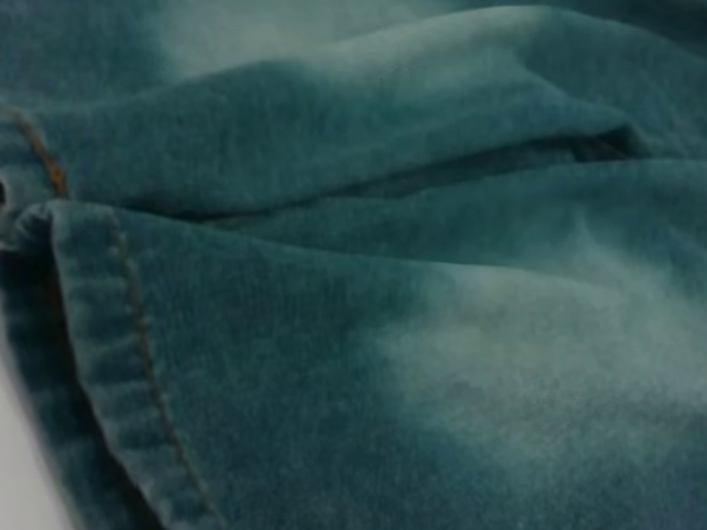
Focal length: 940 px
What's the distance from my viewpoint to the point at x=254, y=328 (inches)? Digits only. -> 9.8
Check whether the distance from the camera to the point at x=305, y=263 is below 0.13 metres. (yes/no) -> No
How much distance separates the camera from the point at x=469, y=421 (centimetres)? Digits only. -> 26.8
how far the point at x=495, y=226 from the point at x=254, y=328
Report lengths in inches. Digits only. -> 4.2
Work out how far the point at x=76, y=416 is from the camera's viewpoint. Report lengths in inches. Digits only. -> 8.7
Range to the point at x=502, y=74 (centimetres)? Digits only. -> 37.9
